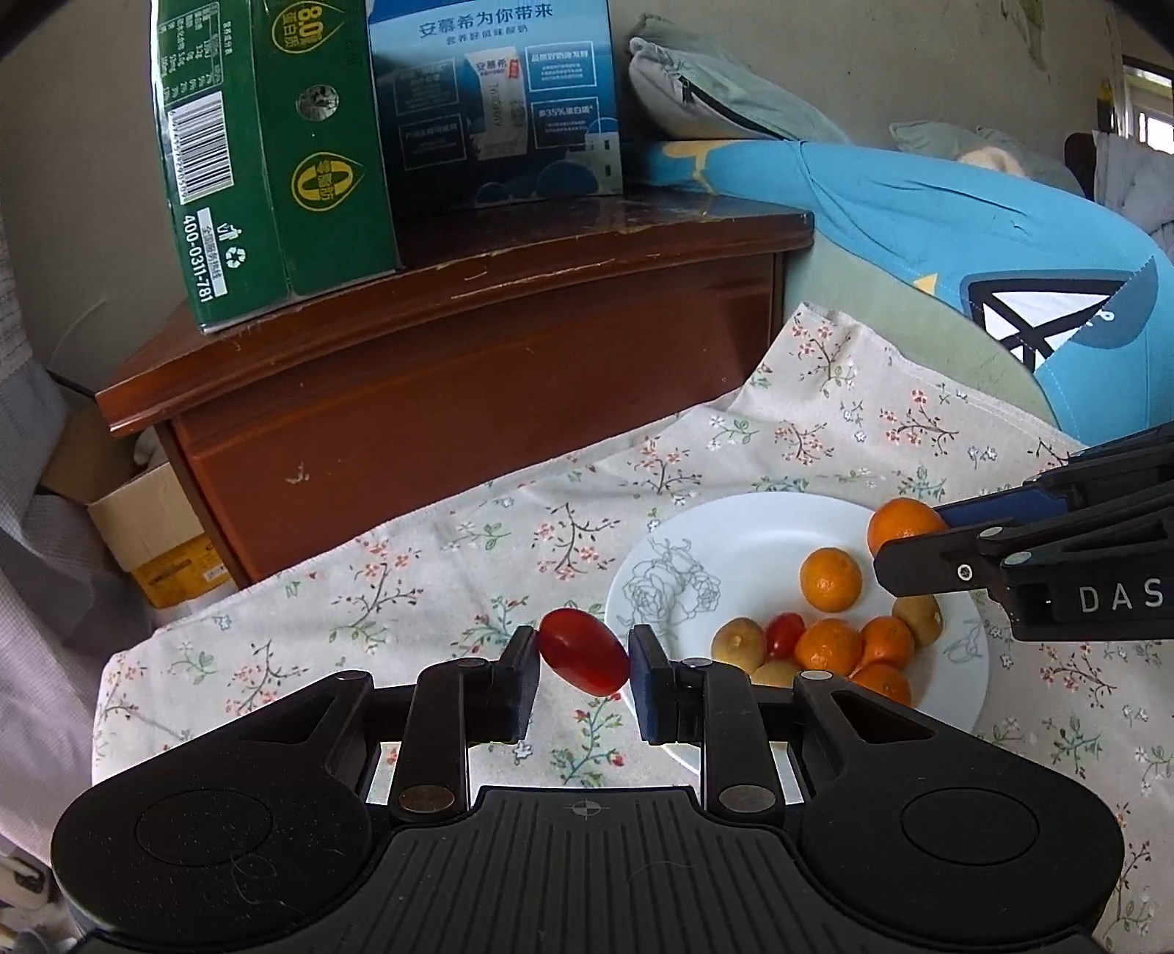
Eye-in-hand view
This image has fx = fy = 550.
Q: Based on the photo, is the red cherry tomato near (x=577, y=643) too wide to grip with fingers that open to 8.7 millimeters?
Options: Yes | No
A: Yes
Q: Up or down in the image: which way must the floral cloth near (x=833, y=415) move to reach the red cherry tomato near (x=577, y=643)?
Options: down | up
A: down
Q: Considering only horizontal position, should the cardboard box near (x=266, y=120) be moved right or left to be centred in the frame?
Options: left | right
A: right
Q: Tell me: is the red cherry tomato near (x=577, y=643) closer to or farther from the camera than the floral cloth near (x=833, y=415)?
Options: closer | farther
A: closer
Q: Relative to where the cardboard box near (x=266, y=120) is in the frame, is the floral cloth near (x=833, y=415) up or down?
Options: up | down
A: down
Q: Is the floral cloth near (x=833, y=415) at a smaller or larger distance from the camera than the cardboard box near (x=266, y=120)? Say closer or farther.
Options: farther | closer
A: farther
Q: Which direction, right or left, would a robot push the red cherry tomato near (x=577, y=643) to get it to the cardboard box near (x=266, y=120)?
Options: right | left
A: left
